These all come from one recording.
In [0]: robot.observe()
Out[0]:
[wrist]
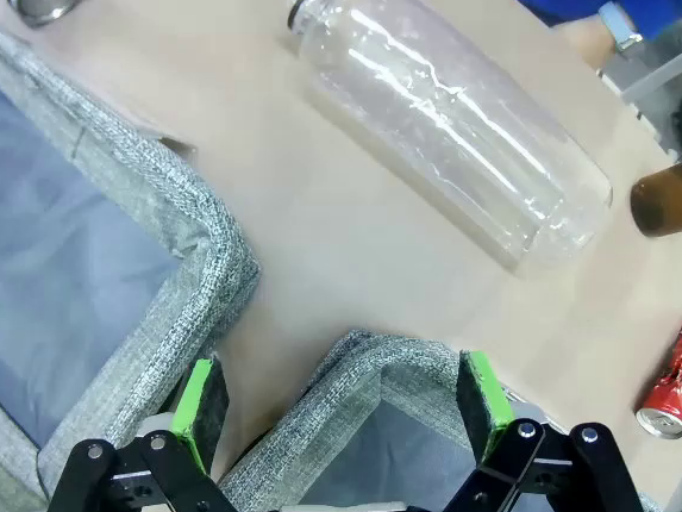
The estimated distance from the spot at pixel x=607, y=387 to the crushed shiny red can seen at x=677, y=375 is 7.0 cm.
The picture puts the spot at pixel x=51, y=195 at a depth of 22.9 cm.
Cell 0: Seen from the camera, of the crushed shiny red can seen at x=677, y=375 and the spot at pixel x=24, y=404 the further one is the crushed shiny red can seen at x=677, y=375.
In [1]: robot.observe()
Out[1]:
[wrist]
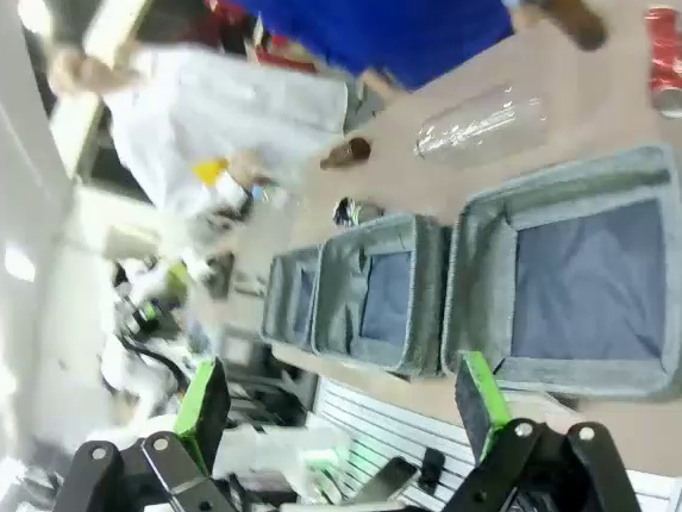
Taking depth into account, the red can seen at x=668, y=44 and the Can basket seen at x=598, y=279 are 27.3 cm apart.
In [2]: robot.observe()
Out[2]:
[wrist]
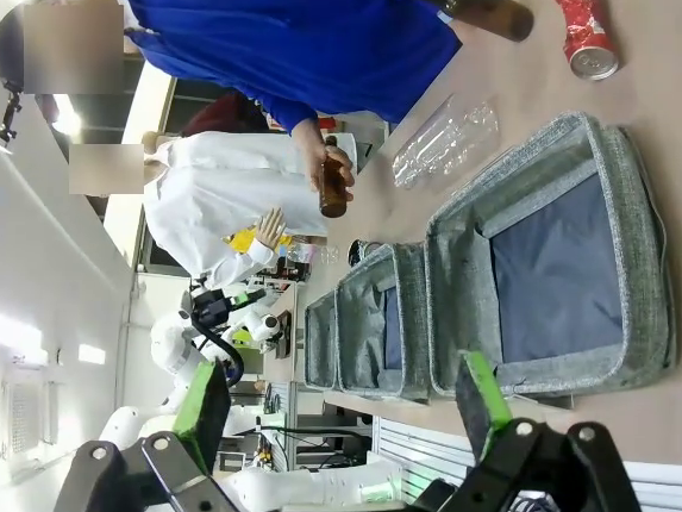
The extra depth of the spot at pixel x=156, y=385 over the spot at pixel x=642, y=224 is 478.0 cm.
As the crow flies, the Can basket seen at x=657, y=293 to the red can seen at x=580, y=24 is 27.1 cm.
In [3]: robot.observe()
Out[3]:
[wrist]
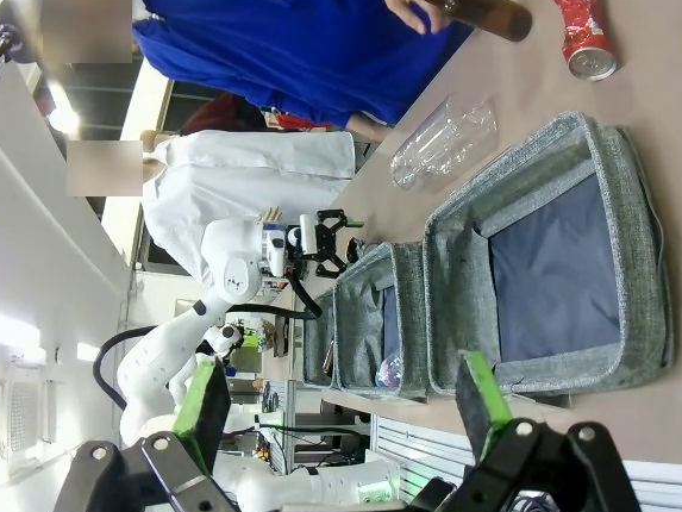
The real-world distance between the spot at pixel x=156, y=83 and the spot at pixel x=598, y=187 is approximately 590.8 cm.
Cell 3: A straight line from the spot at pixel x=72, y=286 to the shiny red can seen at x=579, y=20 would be 399.9 cm long.
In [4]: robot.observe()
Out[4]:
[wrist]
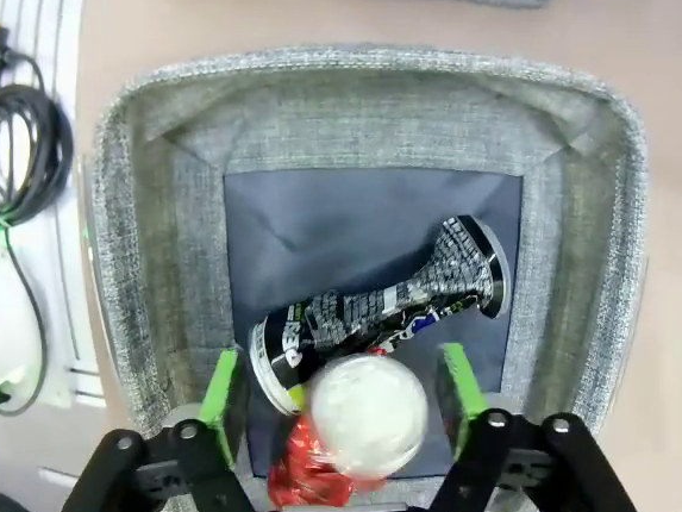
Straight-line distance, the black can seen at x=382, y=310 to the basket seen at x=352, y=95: 10.1 cm.
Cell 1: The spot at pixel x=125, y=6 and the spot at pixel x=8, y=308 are 371.1 cm apart.
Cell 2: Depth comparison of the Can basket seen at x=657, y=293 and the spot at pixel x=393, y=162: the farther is the spot at pixel x=393, y=162.
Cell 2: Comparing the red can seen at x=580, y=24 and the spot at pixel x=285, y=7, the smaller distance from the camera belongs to the red can seen at x=580, y=24.
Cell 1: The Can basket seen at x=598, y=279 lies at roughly 40.2 cm from the camera.
